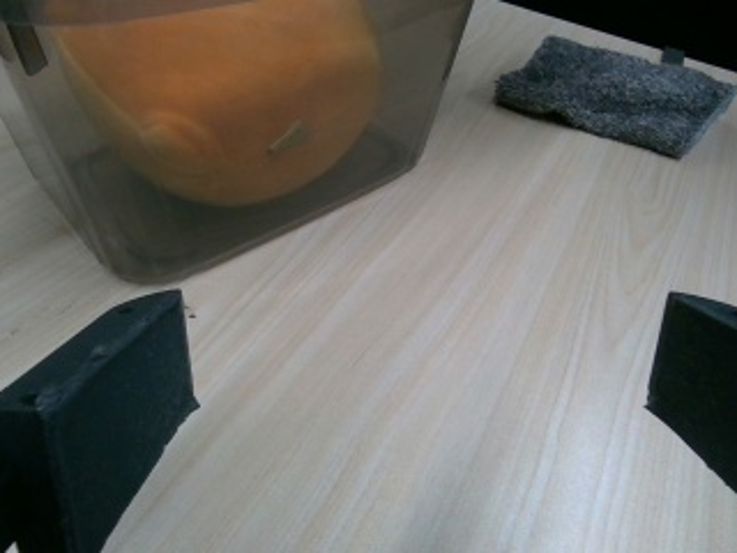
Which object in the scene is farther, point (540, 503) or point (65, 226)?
point (65, 226)

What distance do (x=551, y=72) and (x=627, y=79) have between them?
0.056 metres

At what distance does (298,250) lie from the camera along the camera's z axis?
255 mm

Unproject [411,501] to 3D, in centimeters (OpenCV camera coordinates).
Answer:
(1.5, 7.9, 17.5)

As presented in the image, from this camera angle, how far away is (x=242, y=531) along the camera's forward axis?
16.3 centimetres

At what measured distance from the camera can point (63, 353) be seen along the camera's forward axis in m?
0.069

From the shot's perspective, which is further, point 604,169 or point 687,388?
point 604,169

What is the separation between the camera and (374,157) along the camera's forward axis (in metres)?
0.273

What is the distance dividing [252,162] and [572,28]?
1.525 ft

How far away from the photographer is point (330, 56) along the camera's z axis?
8.03 inches

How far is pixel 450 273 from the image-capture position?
0.836ft

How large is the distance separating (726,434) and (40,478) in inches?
3.54

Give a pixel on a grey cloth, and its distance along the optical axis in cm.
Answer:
[616, 93], 37.1 cm

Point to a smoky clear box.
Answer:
(164, 217)

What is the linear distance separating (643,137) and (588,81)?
59 mm

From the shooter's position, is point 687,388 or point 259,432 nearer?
point 687,388

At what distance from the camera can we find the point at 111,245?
205 millimetres

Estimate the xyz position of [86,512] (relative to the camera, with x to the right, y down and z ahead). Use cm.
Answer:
(-3.5, 3.0, 6.3)

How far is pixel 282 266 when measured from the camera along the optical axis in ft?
0.806
